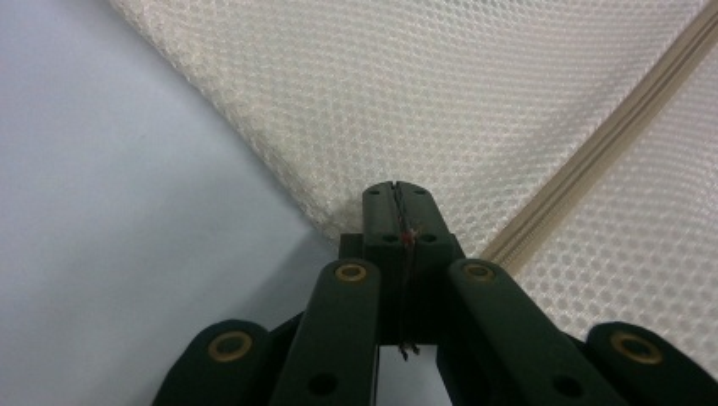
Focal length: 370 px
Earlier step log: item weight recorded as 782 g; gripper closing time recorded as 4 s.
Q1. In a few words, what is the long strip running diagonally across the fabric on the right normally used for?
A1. Opening and closing the item

Q2. Estimate how far the zipper at (593,144) lies from the spot at pixel (525,124) in the physical scene. Reply in plain English.
A2. The spot at pixel (525,124) and the zipper at (593,144) sit about 2.3 cm from each other.

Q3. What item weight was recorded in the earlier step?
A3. The recorded item weight was 782 g.

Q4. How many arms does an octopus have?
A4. An octopus has eight arms.

Q5. Find the depth of the zipper at (593,144). Reply in plain English.
A5. The zipper at (593,144) is at a depth of 12.0 cm.

Q6. What's the straight distance from the spot at pixel (593,225) over to the spot at pixel (347,87)? Reply in plain English.
A6. Measured point to point, the spot at pixel (593,225) and the spot at pixel (347,87) are 9.1 cm apart.

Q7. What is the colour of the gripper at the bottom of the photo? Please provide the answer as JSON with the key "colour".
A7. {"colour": "black"}

Q8. checking depth order, the spot at pixel (92,330) or the spot at pixel (525,124) nearer the camera? Reply in plain English.
A8. Between the spot at pixel (92,330) and the spot at pixel (525,124), the one more in the foreground is the spot at pixel (92,330).

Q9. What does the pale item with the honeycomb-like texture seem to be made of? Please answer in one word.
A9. Fabric

